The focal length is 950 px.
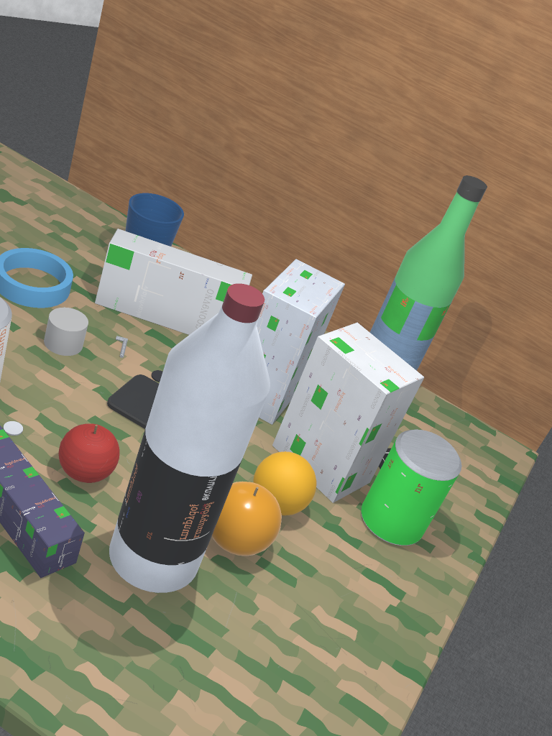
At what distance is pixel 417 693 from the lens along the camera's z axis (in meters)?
0.882

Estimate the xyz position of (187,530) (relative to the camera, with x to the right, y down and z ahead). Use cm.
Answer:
(-7.7, 14.2, 83.2)

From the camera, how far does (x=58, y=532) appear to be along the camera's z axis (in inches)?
33.17

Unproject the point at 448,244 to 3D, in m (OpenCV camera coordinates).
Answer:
(0.202, -0.145, 1.116)

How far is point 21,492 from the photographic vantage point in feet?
2.838

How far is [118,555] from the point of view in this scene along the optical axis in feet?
2.872

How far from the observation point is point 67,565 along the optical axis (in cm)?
86.9

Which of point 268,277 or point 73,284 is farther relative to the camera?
point 268,277

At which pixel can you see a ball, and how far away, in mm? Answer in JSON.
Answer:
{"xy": [287, 481], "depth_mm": 966}

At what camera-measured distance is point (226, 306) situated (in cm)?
73.1

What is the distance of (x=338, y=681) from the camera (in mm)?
866

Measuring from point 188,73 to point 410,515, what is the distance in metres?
0.884

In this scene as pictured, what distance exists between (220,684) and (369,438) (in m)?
0.304

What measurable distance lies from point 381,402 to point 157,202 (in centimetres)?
46.3

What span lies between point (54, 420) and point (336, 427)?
11.87 inches

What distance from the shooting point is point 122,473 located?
3.233 feet

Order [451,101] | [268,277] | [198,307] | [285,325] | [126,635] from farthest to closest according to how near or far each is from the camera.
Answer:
[268,277]
[451,101]
[198,307]
[285,325]
[126,635]

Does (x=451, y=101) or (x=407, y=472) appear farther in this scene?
(x=451, y=101)
